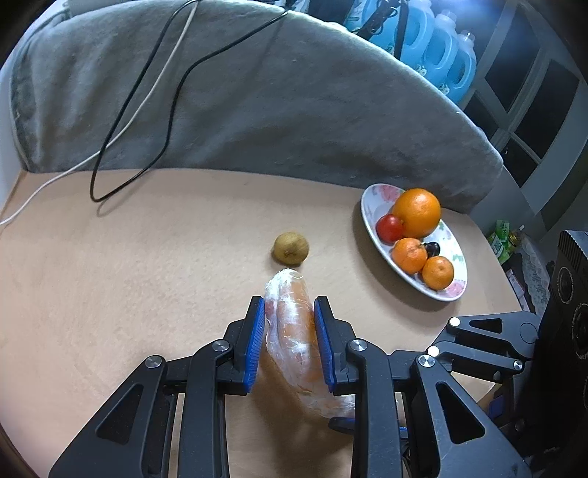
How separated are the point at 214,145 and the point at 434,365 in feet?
0.826

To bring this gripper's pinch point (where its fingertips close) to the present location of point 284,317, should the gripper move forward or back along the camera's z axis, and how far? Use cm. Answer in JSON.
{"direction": "back", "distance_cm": 2.0}

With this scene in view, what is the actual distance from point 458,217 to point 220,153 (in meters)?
0.488

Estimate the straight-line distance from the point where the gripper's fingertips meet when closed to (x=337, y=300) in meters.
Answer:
0.071

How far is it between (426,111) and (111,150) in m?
0.380

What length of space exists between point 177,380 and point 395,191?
0.326 meters

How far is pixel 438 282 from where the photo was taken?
0.195 metres

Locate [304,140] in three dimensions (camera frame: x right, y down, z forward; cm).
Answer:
(1.6, -11.6, 23.4)

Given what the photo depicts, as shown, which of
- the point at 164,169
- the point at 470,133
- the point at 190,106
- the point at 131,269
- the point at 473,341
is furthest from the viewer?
the point at 470,133

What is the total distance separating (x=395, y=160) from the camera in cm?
28.0

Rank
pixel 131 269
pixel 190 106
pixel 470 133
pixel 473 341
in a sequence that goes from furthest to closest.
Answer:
pixel 470 133
pixel 190 106
pixel 131 269
pixel 473 341

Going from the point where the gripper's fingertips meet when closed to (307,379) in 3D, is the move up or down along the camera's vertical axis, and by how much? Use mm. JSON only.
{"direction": "down", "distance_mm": 31}

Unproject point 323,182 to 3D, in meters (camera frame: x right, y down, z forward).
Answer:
(0.045, -0.084, 0.294)

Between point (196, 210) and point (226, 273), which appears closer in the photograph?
point (226, 273)

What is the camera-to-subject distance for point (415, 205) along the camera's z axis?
23.7cm

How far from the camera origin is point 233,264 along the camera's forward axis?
0.578 feet

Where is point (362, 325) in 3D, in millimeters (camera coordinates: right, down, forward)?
(62, 70, 179)

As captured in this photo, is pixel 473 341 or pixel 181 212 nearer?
pixel 473 341

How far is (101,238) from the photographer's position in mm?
143

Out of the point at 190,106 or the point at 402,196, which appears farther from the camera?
the point at 402,196

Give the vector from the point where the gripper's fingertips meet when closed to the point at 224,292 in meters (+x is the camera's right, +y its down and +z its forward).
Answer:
(-0.048, 0.000, 0.030)

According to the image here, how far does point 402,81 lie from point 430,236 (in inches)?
8.52

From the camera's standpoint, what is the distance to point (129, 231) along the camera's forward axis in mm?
158

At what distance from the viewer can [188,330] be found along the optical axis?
134mm

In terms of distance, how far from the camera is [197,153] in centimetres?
21.7

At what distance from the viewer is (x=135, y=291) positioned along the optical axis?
134mm

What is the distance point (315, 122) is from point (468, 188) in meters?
0.362
